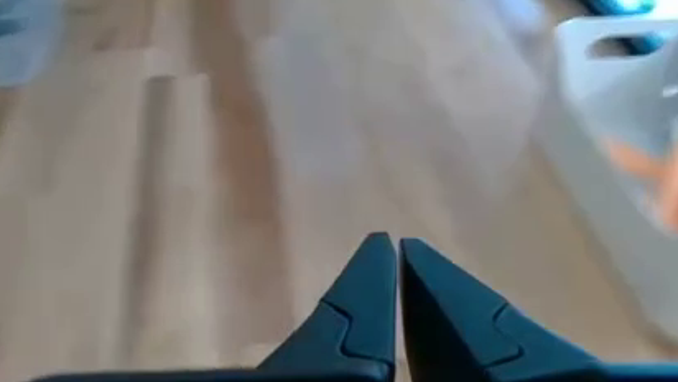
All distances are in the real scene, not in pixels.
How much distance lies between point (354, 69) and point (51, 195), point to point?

Approximately 23.3 cm.

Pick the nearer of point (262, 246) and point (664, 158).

Point (262, 246).

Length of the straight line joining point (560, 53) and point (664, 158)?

Approximately 11.4 cm.

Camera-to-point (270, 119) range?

Approximately 38.2 cm.

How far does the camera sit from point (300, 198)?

Approximately 33.3 cm.

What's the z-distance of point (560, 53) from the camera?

Approximately 32.7 cm.

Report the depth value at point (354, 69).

Approximately 42.7 cm.

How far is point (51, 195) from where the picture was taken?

Approximately 32.5 cm.

